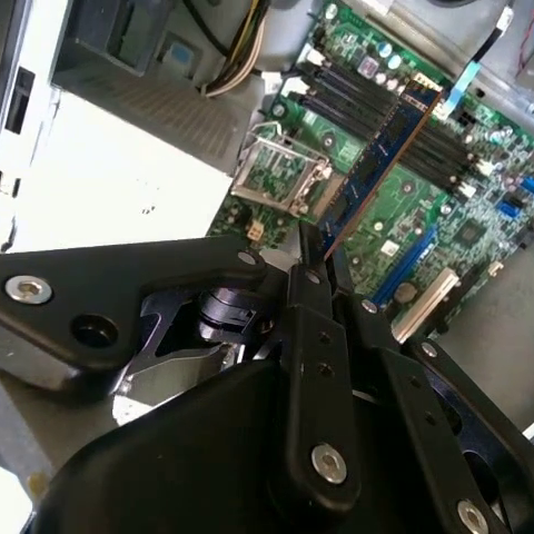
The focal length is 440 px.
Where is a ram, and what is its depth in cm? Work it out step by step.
Pixel: (371, 167)
Endpoints: (325, 238), (427, 87)
Size in pixels = sqrt((427 - 325)**2 + (238 - 87)**2) = 182 px
Physical size ~ 5.5 cm
Distance = focal length * physical size / size in pixels = 440 * 5.5 / 182 = 13.3 cm
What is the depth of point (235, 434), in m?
0.07
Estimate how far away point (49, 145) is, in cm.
18.5
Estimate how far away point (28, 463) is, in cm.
6.1
